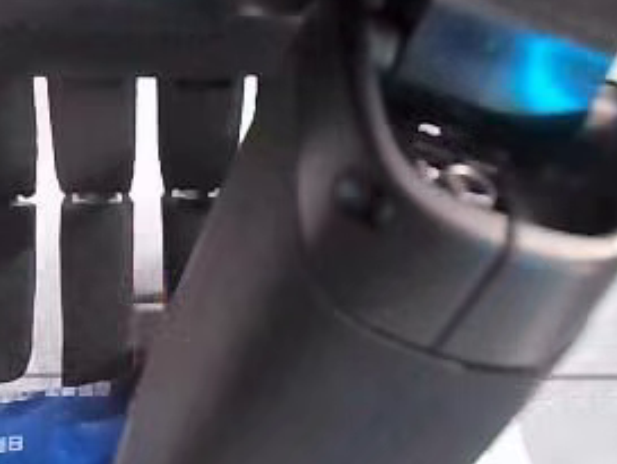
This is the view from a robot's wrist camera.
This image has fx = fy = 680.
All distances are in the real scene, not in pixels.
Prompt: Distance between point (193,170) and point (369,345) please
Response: ~3.5 inches

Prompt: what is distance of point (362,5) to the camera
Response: Estimated at 2.1 inches.

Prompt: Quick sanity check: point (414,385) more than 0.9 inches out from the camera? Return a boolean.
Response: True

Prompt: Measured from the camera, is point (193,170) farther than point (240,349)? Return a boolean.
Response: True

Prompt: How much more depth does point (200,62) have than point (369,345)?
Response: About 0.9 inches.

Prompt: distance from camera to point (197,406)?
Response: The depth is 2.5 inches.

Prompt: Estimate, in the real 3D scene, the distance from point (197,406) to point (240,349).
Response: Straight line: 0.4 inches.

